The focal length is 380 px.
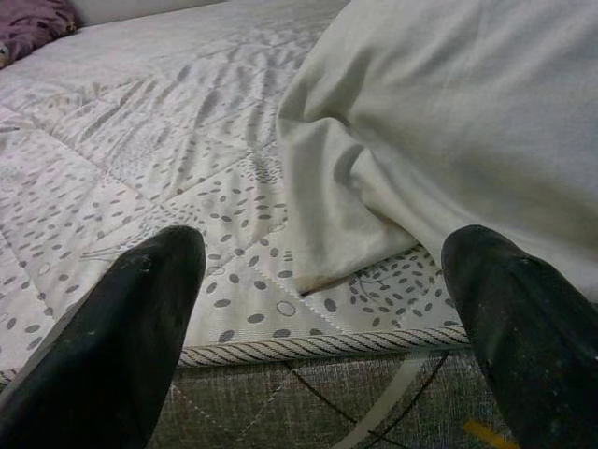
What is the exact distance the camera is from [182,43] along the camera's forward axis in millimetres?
798

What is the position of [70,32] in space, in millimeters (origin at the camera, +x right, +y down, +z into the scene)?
(-709, -591, 1162)

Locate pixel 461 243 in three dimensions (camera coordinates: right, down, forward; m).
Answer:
(0.039, 0.005, 0.093)

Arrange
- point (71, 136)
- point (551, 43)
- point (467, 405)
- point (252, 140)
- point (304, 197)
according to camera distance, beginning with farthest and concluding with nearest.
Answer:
point (71, 136) > point (252, 140) > point (304, 197) > point (467, 405) > point (551, 43)

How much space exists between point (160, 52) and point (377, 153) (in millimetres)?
701

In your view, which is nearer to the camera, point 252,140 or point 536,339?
point 536,339

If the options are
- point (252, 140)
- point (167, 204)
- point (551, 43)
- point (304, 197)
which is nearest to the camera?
point (551, 43)

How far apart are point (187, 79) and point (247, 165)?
325 mm

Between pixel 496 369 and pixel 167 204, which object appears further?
pixel 167 204

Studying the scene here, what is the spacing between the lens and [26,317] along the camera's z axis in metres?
0.225

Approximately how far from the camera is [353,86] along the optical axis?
0.211m

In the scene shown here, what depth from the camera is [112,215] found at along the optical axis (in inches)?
11.71

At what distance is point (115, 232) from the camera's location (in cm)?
27.8

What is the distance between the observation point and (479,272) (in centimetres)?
8.2

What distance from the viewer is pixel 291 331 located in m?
0.188

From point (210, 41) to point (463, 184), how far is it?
723 mm

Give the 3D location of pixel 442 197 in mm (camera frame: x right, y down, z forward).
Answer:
(73, -14, 196)

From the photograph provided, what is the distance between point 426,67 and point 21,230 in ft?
1.045

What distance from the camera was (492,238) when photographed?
0.086 meters

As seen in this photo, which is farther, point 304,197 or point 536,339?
point 304,197

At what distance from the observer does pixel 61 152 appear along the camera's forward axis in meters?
0.422

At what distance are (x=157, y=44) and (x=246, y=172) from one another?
67.9 centimetres

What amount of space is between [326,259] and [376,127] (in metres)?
0.078
